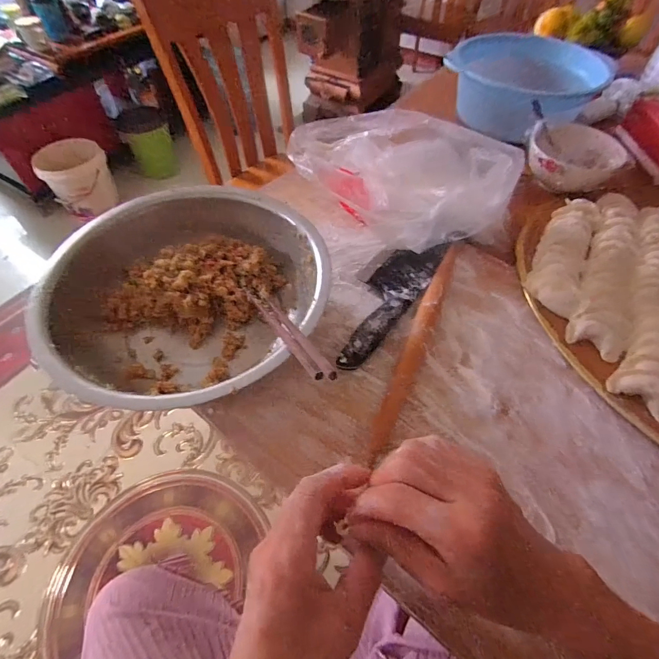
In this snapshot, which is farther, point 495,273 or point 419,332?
point 495,273

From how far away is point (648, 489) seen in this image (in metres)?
0.332

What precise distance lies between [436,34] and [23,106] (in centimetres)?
211.4

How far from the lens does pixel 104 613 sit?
49.4cm

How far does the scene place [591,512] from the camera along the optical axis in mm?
320

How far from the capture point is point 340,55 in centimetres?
180.6

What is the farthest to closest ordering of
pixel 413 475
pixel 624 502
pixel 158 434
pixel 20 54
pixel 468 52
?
pixel 20 54 → pixel 158 434 → pixel 468 52 → pixel 624 502 → pixel 413 475

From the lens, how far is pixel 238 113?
3.621 ft

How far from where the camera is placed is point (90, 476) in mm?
1040

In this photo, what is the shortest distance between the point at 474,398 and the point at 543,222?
1.005 ft

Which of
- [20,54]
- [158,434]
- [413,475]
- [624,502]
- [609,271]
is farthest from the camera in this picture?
[20,54]

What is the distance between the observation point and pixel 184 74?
3.122 feet

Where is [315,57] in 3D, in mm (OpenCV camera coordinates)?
(-67, -1328, 1815)

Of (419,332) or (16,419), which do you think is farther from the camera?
(16,419)

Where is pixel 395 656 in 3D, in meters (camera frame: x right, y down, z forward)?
(0.090, 0.448, 0.510)

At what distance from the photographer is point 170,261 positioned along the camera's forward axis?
415mm

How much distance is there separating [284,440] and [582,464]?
27.6cm

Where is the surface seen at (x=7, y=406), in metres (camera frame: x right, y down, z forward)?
(-0.999, 0.239, 1.156)

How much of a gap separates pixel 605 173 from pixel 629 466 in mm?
438

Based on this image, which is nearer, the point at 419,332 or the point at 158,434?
the point at 419,332

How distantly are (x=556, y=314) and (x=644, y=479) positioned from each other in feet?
0.598

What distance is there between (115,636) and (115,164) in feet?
6.064

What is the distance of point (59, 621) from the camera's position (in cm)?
85.1
